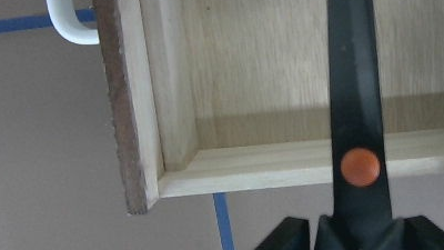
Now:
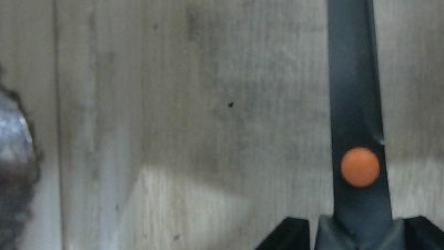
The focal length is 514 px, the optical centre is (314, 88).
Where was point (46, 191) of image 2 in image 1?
out of view
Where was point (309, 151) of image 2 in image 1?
out of view
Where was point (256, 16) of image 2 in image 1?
out of view
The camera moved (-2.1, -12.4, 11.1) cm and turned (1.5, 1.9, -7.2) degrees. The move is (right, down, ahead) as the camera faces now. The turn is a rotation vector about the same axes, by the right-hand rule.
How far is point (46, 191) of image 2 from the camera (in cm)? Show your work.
Same point in image 1: out of view, so can't triangulate
Depth by eye ≈ 11.8 cm
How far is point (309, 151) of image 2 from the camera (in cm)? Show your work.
Same point in image 1: out of view, so can't triangulate
Depth by eye ≈ 16.2 cm
